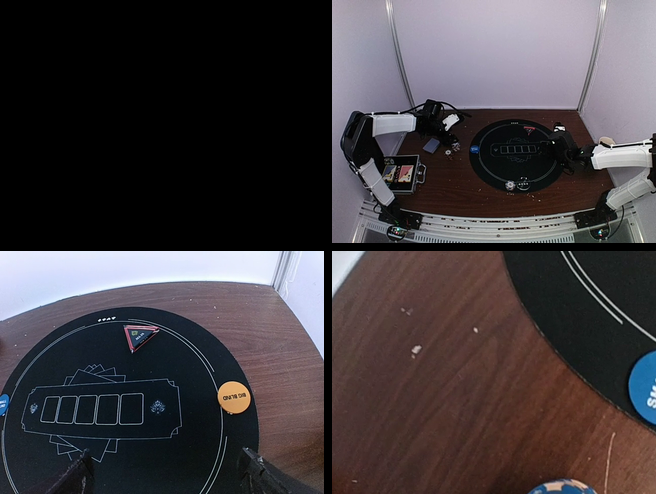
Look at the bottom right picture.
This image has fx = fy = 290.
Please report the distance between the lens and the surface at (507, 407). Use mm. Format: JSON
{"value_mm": 195}
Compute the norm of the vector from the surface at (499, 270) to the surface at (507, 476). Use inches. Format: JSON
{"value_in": 6.2}
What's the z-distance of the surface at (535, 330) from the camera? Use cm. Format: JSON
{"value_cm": 20.4}
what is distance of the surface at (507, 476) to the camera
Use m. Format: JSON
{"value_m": 0.182}
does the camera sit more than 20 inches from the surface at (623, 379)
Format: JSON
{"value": false}
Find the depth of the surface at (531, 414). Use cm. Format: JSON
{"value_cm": 18.8}
